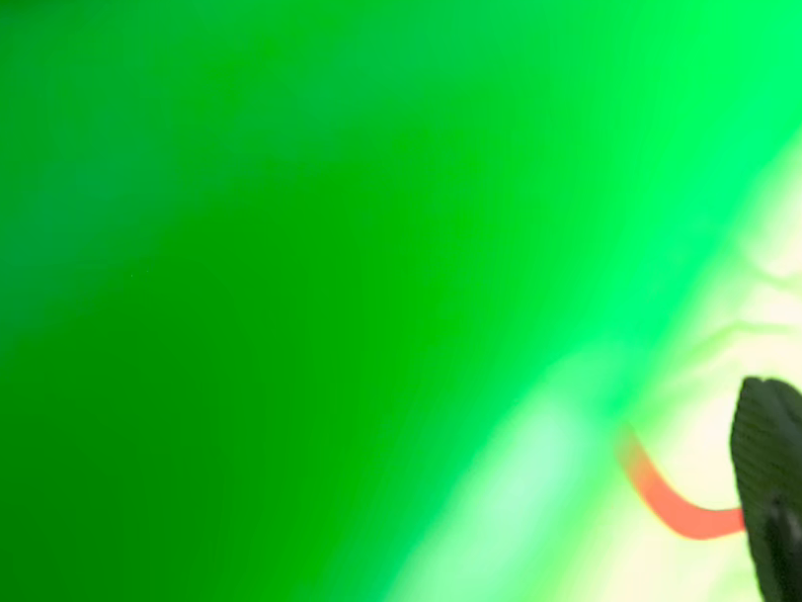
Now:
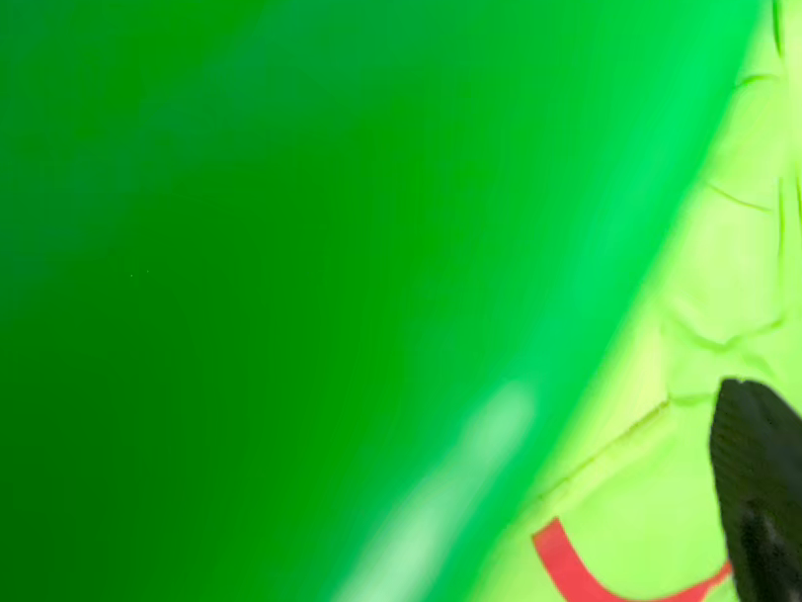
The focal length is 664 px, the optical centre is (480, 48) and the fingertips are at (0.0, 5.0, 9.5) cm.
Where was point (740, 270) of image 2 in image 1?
[801, 213]
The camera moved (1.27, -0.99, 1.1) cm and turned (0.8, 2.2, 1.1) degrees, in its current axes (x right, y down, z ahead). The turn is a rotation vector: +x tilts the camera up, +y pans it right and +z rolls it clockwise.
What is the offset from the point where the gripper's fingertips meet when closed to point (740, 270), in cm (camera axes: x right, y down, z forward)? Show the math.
Match in image 1: (801, 213)
Lens distortion: small
Without the rotation = (801, 213) rotated by (-0.8, -2.2, -1.1) degrees = (774, 214)
Shift in y = 214 - 270 = -56 px
Pixels from centre = 214 - 48 = 166 px
Depth = (focal length * move down - pixels from centre * move ahead) / shift = (664 * (-0.99) - 166 * 1.1) / (-56) = (-657.36 - 182.6) / (-56) = -839.96 / (-56) = 15.0 cm
Right of the camera ≈ 5.9 cm
Down from the camera ≈ 4.7 cm
From the fingertips = (right, down, depth) - fingertips = (5.9, 4.7, 15.0) - (0.0, 5.0, 9.5) = (5.9, -0.3, 5.5) cm
Would closing now pinch that exact spot? no
